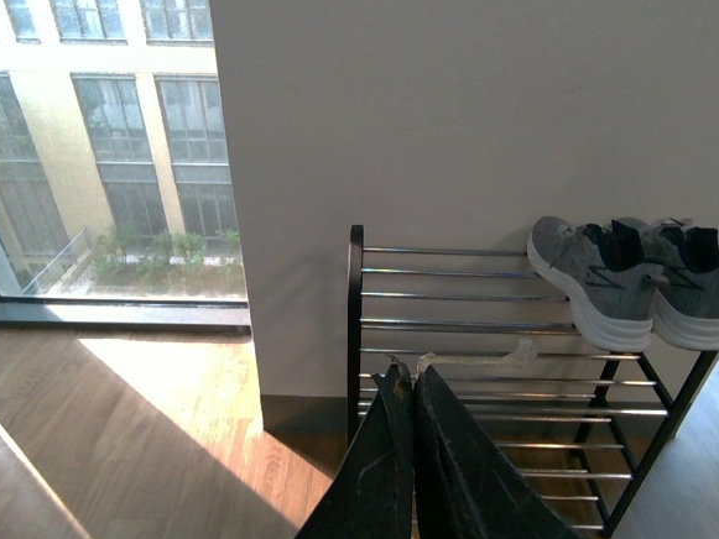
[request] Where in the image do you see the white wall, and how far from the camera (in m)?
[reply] x=464, y=90, 0.618 meters
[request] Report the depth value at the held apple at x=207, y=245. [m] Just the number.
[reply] Not visible
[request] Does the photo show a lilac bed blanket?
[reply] Nope
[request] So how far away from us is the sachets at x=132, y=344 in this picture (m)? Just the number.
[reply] Not visible
